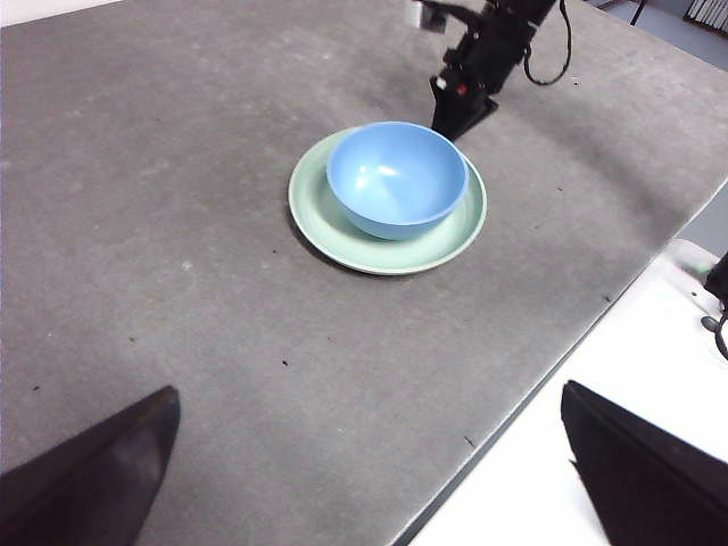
(1) I need to know which of the blue bowl seen at x=396, y=178 and pixel x=551, y=471 is farther from the camera.
Solution: blue bowl seen at x=396, y=178
(2) What depth would a depth sensor at the camera report for pixel x=340, y=494? I need it in millimeters. Roughly is fine. Digits only.
Solution: 362
(3) Taking depth into account, what's the distance between the green plate seen at x=374, y=253 and pixel x=41, y=330? I need it in millimeters. Roughly is fine. Digits only.
Solution: 287
(4) Can you tell how far pixel x=41, y=330 is from the camera? I need it in millimeters. Roughly is fine. Digits only.
Solution: 413
(5) distance the blue bowl seen at x=396, y=178 and the desk seen at x=171, y=171
I need it in millimeters. Roughly is fine. Digits only.
Solution: 238
